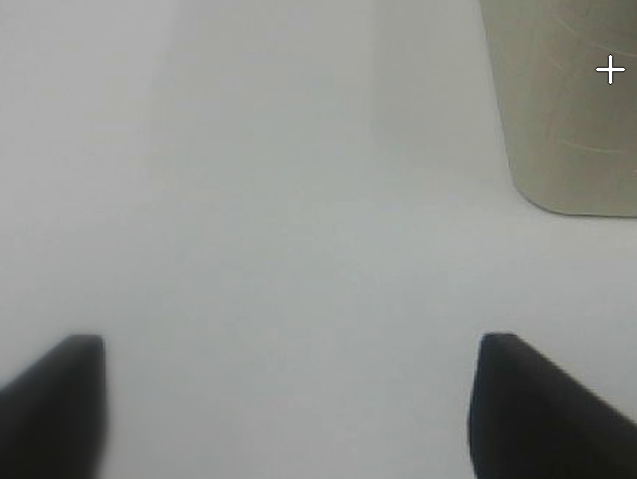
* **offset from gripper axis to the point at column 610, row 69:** right: 6.1 inches, then up: 0.4 inches
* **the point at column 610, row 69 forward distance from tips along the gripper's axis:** 9.1 inches
